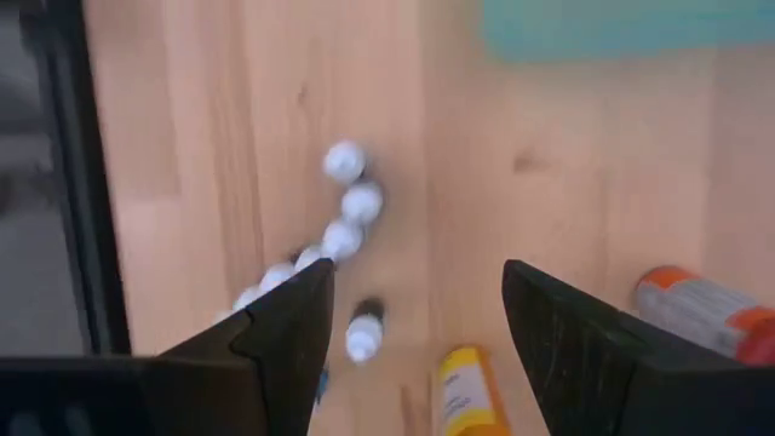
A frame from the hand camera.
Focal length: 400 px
am I lined up on the white cap near column 365, row 331 to within 2.7cm
no
